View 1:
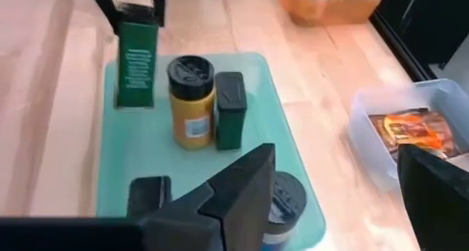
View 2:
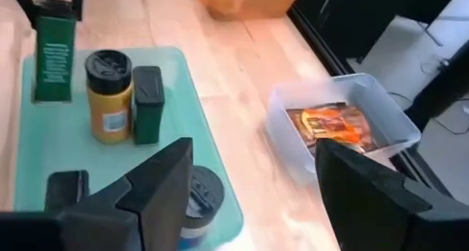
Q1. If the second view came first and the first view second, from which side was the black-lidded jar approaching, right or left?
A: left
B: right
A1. A

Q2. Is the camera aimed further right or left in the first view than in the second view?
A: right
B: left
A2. B

